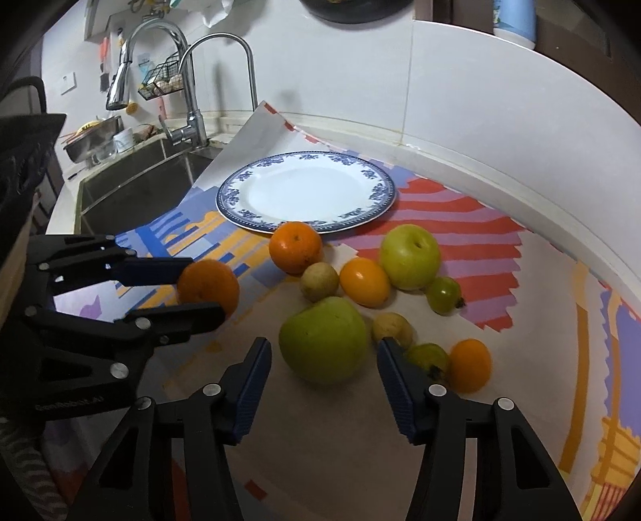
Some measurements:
Estimate the distance from the camera to pixel x=367, y=272. In inches, please. Reply in plain English.
Answer:
6.6 inches from the camera.
At which pixel can you see a sink, and how far away, in inches?
Answer:
x=136, y=188, 17.0 inches
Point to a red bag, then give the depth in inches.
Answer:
I can't tell, because I don't see any red bag.
how far apart pixel x=332, y=306 and pixel x=338, y=436
In inches, please. Reply in plain English.
Answer:
My estimate is 3.0 inches.
What depth would a depth sensor at the camera report for the blue-rimmed white plate located at x=307, y=196, in inches? Reply in plain English.
Answer:
11.2 inches from the camera.
depth of the yellow-green apple located at x=410, y=257
In inches, please. Reply in plain English.
Answer:
It's roughly 6.4 inches from the lens.
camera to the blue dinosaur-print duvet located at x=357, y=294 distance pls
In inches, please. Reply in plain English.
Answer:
I don't see any blue dinosaur-print duvet in this image.
